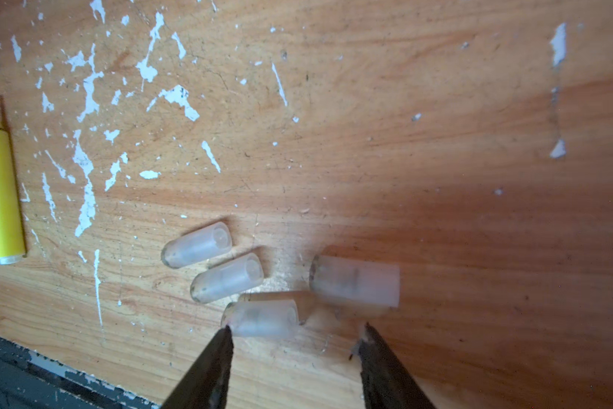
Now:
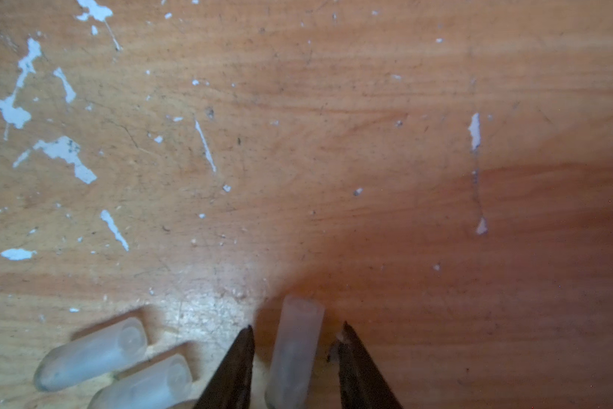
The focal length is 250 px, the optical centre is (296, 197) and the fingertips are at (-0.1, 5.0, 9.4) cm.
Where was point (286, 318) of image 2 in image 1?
[341, 233]
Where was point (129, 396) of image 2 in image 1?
[219, 276]
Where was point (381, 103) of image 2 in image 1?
[446, 26]
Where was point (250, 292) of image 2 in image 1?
[311, 209]
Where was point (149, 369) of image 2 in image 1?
[232, 261]
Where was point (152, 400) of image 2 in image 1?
[236, 280]
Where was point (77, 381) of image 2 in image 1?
[187, 262]
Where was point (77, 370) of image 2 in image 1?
[187, 252]
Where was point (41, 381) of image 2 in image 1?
[165, 257]
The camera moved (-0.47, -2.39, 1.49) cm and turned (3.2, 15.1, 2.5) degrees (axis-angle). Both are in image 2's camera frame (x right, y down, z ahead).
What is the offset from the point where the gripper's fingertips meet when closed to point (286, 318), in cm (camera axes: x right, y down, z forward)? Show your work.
Match in image 1: (341, 233)
Lens distortion: small
Without the rotation = (341, 233) rotated by (-3.2, -15.1, -2.5) degrees = (277, 246)
Shift in y = 246 - 318 = -72 px
Pixels from centre = 246 - 197 = 49 px
Depth = (focal length × move down - pixels from centre × move ahead) / shift = (250 × (-2.39) - 49 × 1.49) / (-72) = (-597.5 - 73.01) / (-72) = -670.51 / (-72) = 9.3 cm
Right of the camera ≈ -0.4 cm
Down from the camera ≈ 4.3 cm
Offset = (right, down, depth) - fingertips = (-0.4, 4.3, 9.3) - (-0.1, 5.0, 9.4) = (-0.3, -0.7, -0.1) cm
Would the fingertips close on that exact spot? yes
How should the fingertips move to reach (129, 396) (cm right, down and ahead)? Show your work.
Match in image 1: (219, 276)
Lens distortion: small
Without the rotation = (219, 276) rotated by (-3.2, -15.1, -2.5) degrees = (140, 309)
Shift in y = 309 - 396 = -87 px
Pixels from centre = 309 - 197 = 112 px
Depth = (focal length × move down - pixels from centre × move ahead) / shift = (250 × (-2.39) - 112 × 1.49) / (-87) = (-597.5 - 166.88) / (-87) = -764.38 / (-87) = 8.8 cm
Right of the camera ≈ -5.9 cm
Down from the camera ≈ 6.6 cm
Offset = (right, down, depth) - fingertips = (-5.9, 6.6, 8.8) - (-0.1, 5.0, 9.4) = (-5.8, 1.6, -0.6) cm
Would the fingertips close on that exact spot? no
